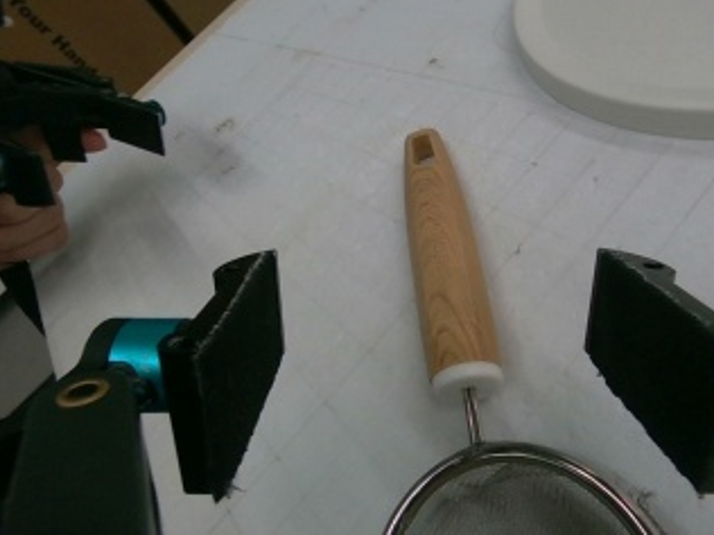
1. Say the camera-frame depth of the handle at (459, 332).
0.140 meters
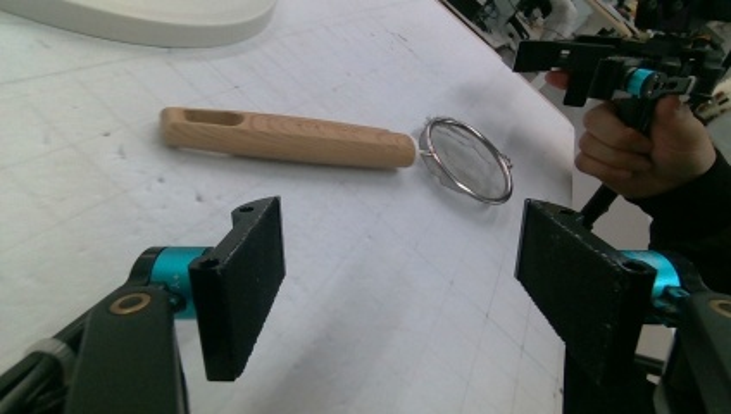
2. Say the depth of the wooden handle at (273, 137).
0.156 meters
